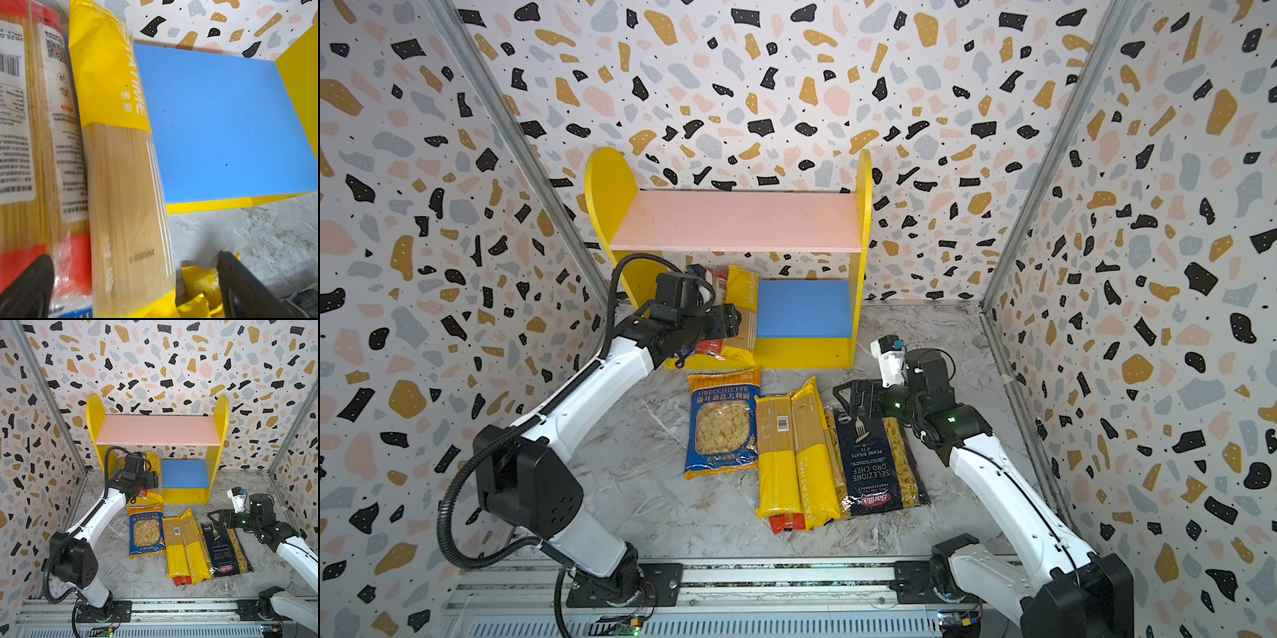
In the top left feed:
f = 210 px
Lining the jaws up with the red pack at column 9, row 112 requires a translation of 9.8 centimeters to the left and 3.7 centimeters up.
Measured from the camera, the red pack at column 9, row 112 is 16.6 centimeters away.
